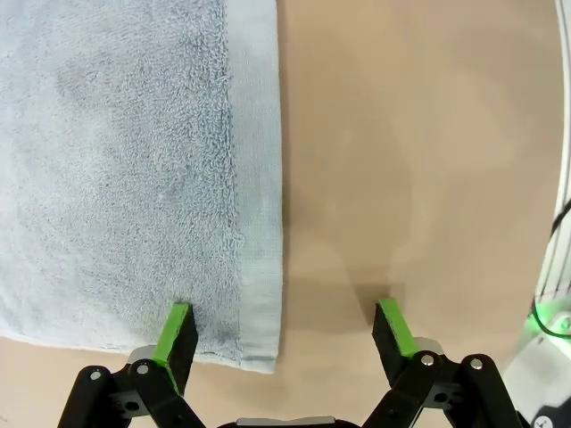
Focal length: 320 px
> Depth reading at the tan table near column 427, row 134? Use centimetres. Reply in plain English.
Somewhere near 11.6cm.
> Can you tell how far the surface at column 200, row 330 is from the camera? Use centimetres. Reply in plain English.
Somewhere near 14.9cm.
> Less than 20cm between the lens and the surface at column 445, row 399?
yes
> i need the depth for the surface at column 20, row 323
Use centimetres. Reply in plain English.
I'd estimate 15.5cm.
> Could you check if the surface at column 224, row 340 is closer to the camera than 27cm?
yes
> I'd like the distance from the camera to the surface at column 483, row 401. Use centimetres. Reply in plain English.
Roughly 7.0cm from the viewpoint.
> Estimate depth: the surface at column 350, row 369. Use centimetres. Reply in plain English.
Depth: 15.7cm.
